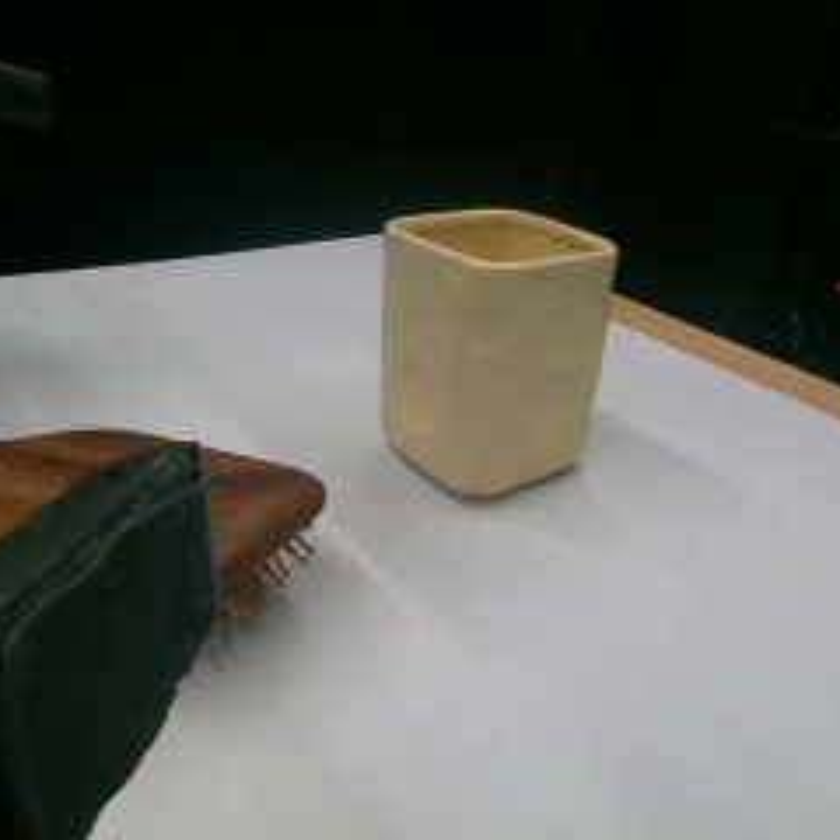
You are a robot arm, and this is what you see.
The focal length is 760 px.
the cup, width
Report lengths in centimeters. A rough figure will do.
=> I'd put it at 10 centimeters.
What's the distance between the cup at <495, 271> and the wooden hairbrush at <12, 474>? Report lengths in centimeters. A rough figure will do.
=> They're about 18 centimeters apart.
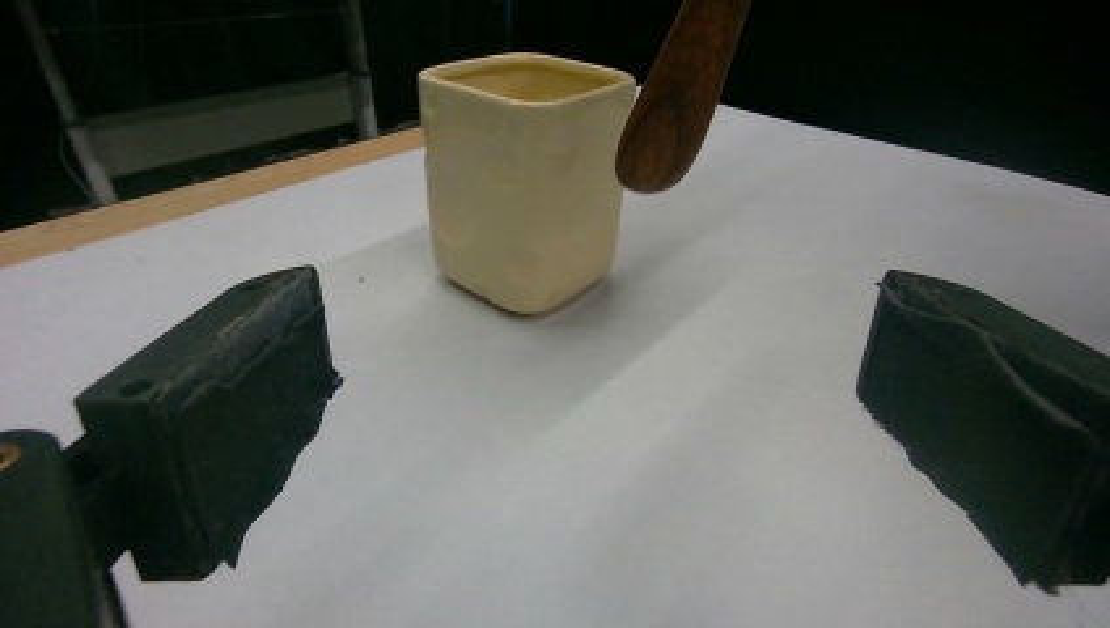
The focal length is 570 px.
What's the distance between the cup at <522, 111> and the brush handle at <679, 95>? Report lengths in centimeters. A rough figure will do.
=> They're about 6 centimeters apart.
